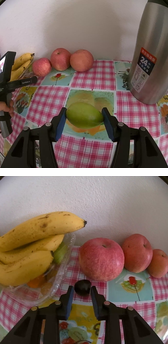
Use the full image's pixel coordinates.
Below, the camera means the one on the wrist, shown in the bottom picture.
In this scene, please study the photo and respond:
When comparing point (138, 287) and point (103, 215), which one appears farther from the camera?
point (103, 215)

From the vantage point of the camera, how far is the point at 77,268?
0.160 m

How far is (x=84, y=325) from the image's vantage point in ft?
0.289

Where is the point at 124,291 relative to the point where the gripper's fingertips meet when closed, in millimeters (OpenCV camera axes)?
(82, 11, 1)

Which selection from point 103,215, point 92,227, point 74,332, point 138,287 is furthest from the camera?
point 92,227

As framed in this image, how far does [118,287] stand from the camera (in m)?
0.133

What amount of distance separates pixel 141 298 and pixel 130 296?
2.9 cm

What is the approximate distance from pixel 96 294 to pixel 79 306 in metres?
0.042

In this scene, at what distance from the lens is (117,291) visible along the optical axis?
12.8 centimetres

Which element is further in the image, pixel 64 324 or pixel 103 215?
pixel 103 215

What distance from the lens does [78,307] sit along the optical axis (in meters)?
0.108

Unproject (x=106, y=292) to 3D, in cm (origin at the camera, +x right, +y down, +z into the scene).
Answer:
(4.0, 5.6, 12.7)

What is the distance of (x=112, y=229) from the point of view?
0.589 ft

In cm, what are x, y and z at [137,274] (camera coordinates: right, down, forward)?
(12.4, 3.1, 15.1)

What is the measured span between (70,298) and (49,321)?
4.4 cm

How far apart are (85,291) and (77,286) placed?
0.015 m

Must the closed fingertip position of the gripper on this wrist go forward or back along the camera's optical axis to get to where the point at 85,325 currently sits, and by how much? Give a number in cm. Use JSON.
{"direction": "back", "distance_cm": 3.8}

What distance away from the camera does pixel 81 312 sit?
102 mm

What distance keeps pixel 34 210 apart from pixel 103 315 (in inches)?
10.12

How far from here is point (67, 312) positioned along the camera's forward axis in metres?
0.061

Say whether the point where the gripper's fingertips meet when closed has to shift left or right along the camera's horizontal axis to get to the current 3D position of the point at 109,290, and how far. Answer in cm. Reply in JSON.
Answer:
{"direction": "right", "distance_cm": 5.1}

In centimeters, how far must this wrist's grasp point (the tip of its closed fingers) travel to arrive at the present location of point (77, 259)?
6.7

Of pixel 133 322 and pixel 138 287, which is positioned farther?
pixel 138 287

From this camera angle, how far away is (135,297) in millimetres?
117

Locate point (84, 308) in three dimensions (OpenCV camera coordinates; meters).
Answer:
(0.001, 0.075, 0.107)

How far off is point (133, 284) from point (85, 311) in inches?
4.35

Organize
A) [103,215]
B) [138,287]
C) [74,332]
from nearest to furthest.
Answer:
[74,332] → [138,287] → [103,215]
